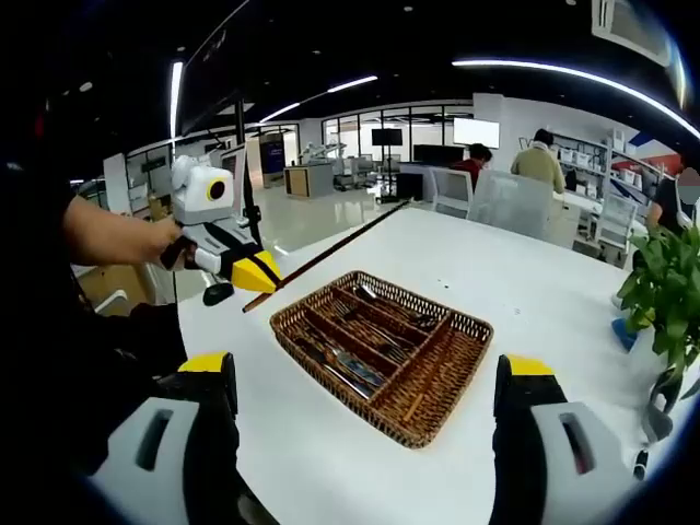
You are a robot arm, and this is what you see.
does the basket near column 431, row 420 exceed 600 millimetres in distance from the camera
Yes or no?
no
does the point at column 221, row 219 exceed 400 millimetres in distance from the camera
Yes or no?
no
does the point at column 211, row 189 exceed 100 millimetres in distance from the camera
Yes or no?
yes
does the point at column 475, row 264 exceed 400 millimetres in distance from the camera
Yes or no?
yes
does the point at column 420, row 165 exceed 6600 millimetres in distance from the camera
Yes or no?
no
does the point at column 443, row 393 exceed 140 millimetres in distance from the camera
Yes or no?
yes
